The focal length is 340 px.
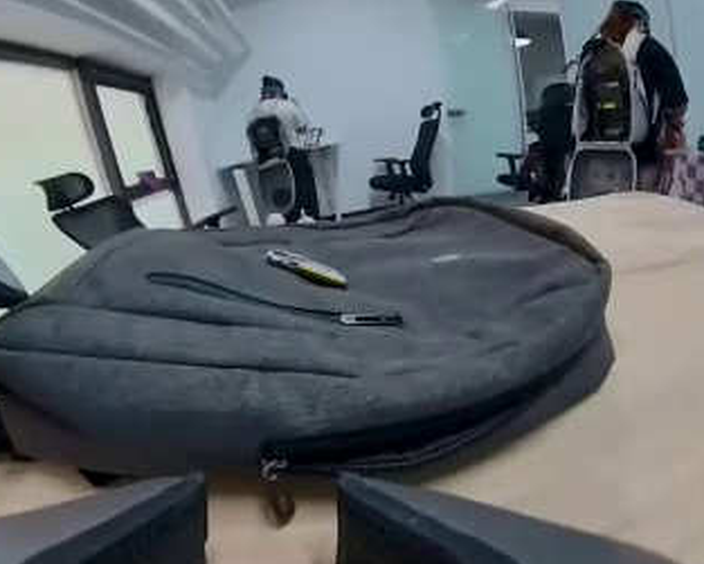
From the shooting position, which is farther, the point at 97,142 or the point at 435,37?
the point at 435,37

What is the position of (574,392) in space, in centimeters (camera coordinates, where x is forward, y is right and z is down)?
(17.9, 12.9, 5.9)

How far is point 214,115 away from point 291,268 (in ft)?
11.11

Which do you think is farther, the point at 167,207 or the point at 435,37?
the point at 435,37

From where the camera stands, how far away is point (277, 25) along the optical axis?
2.80 m

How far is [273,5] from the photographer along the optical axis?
272.0 cm

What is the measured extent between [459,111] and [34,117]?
3.41 meters

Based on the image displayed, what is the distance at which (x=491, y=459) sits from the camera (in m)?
0.16

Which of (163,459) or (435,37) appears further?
(435,37)

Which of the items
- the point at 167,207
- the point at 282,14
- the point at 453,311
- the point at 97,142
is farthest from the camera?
the point at 282,14

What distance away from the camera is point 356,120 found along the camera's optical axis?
10.547 feet

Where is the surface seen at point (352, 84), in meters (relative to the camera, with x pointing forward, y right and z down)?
(3.084, 0.058, -1.892)

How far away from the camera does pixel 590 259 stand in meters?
0.23

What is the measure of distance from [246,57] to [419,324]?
3.60 m

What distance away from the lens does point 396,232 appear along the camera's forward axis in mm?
386

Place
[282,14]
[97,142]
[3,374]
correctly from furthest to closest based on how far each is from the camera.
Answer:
[282,14] > [97,142] > [3,374]

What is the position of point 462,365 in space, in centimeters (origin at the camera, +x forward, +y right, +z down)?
(14.5, 4.8, 3.5)

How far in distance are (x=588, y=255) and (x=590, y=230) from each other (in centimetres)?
29.0

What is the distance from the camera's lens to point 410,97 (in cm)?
317.2

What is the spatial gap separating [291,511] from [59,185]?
1.65m

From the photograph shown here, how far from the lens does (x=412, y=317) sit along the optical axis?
0.733ft

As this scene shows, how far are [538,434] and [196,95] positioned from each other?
3.19 meters

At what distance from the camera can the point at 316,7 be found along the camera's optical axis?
277.4cm
